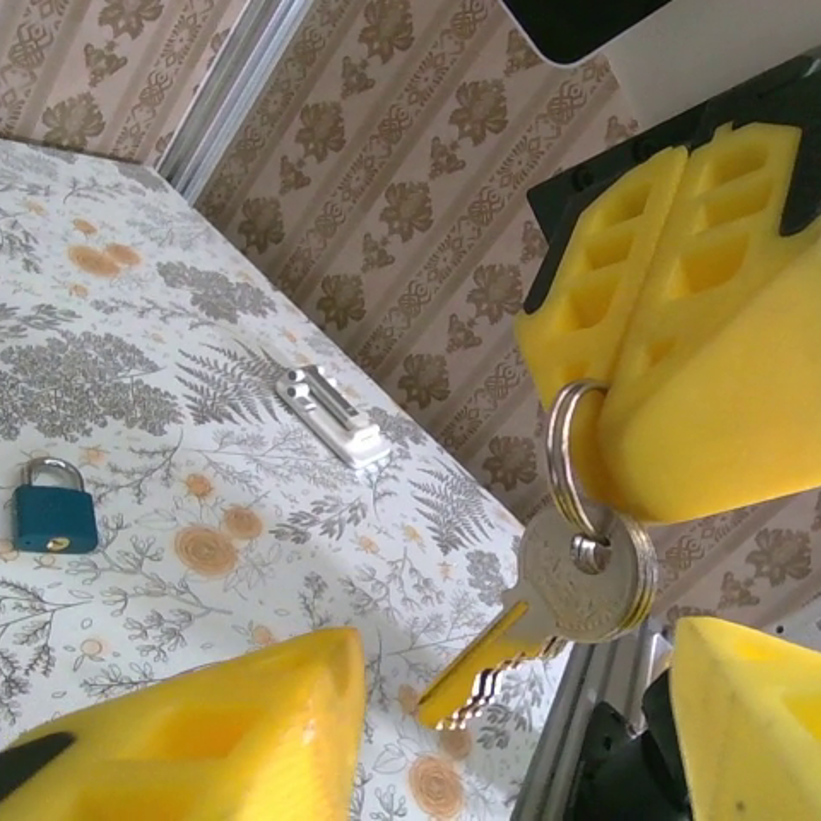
You're trying to reach the padlock. Move left or right?
Left.
How far apart are the jaw tips and the key at <560, 602>?
~2 cm.
How far must the jaws travel forward to reach the level of the padlock?
~22 cm.
